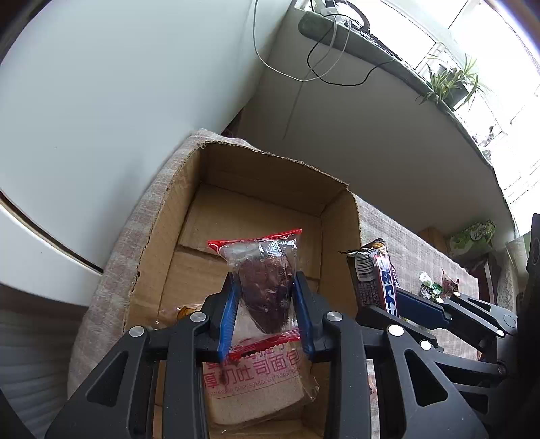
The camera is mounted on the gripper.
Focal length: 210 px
the point at (158,167) range from camera = 230 mm
the point at (387,279) z distance from camera = 109 mm
the point at (192,178) camera distance = 195 mm
the point at (292,277) compared to the point at (154,335), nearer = the point at (154,335)
the point at (110,262) depth estimate = 164 mm
real distance the point at (292,277) to the point at (302,309) = 24 mm
the point at (302,309) depth value = 86 mm
